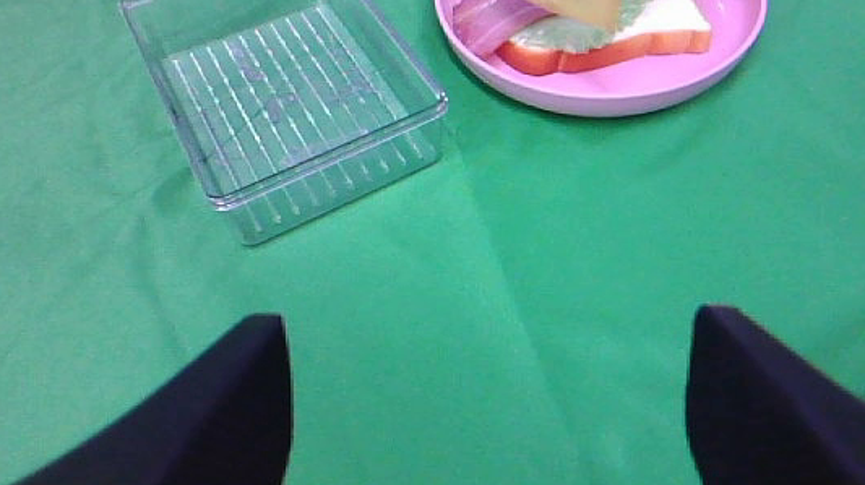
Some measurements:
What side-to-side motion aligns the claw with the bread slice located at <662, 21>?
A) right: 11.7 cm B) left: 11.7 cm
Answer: A
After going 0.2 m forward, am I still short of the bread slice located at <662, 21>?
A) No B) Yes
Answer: B
